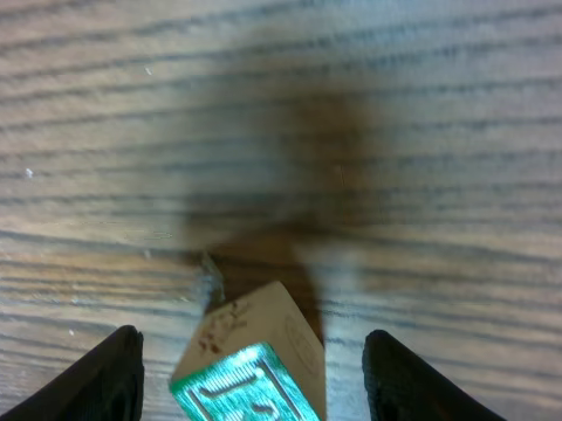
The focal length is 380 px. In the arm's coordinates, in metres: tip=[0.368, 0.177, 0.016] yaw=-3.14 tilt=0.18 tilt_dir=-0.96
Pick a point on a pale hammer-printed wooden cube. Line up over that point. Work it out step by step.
Pale hammer-printed wooden cube: pixel (248, 375)
Where the gripper would land: (261, 348)
Error right in the image: about -0.002 m
Error up in the image: about -0.002 m
Image right, in the arm's axes = (cos(yaw), sin(yaw)) = (cos(-3.14), sin(-3.14)) = (-1.000, -0.002)
Image up, in the arm's axes = (-sin(yaw), cos(yaw)) = (0.002, -1.000)
Move = error right * image right + error up * image up = -0.002 * (-1.000, -0.002) + (-0.002) * (0.002, -1.000) = (0.002, 0.002) m
New position = tip + move = (0.368, 0.177) + (0.002, 0.002) = (0.370, 0.179) m
Distance to move = sqrt(0.002^2 + 0.002^2) = 0.003 m
Lined up before moving (within 0.02 m)? 0.003 < 0.02, so yes
